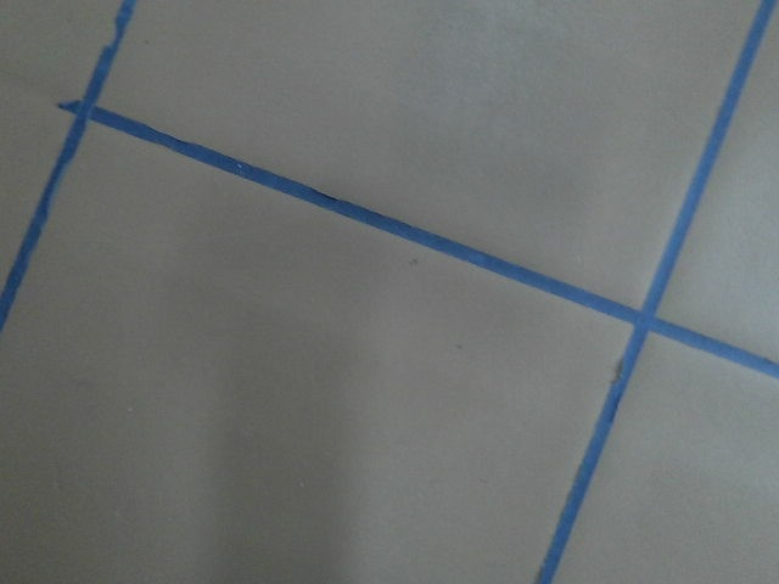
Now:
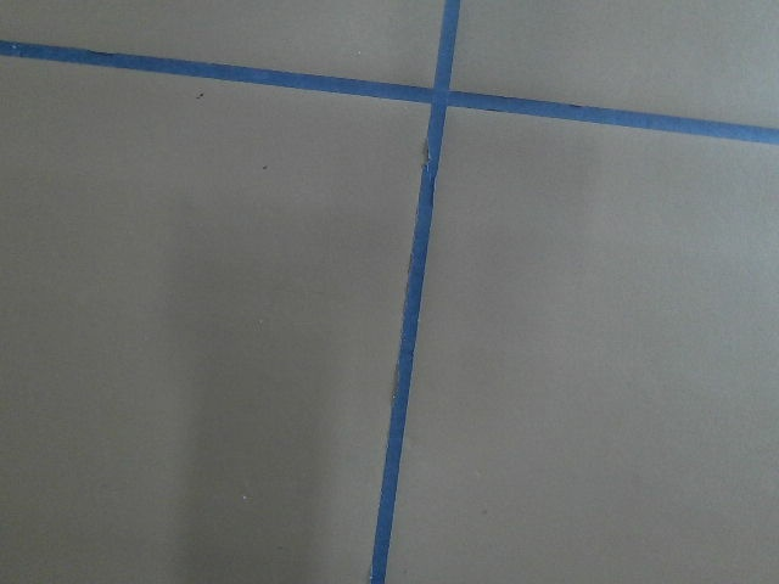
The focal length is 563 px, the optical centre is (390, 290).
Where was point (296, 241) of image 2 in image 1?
[473, 425]
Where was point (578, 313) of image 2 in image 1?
[725, 558]
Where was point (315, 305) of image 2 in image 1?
[477, 493]
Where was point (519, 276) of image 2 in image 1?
[678, 511]
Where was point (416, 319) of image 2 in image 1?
[571, 529]
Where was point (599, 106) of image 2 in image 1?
out of view
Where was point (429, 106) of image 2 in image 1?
[631, 327]
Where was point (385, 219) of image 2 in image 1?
[564, 425]
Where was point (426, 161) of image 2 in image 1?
[616, 379]
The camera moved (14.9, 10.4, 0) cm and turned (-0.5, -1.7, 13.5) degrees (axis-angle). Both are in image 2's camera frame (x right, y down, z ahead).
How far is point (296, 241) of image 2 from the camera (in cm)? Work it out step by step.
Match in image 1: (473, 425)
Lens distortion: small
With the camera's turn undone = (473, 425) rotated by (0.5, 1.7, -13.5) degrees = (519, 395)
Disparity in x = 519 - 296 = 223 px
Pixels from centre = 519 - 390 = 129 px
Depth = (focal length * move right - pixels from centre * move ahead) / disparity = (563 * 14.9 - 129 * 0) / 223 = (8388.7 - 0) / 223 = 8388.7 / 223 = 37.6 cm
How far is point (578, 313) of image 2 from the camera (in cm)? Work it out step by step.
Match in image 1: (725, 558)
Lens distortion: small
With the camera's turn undone = (725, 558) rotated by (0.5, 1.7, -13.5) degrees = (801, 468)
Disparity in x = 801 - 578 = 223 px
Pixels from centre = 801 - 390 = 411 px
Depth = (focal length * move right - pixels from centre * move ahead) / disparity = (563 * 14.9 - 411 * 0) / 223 = (8388.7 - 0) / 223 = 8388.7 / 223 = 37.6 cm
